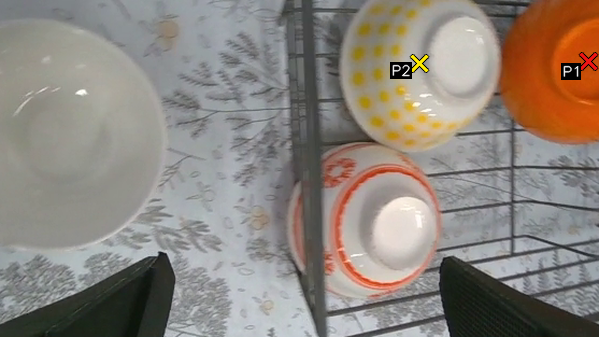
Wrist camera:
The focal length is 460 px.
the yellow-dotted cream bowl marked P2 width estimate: 10.7 cm
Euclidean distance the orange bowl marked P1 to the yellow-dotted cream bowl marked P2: 11.4 cm
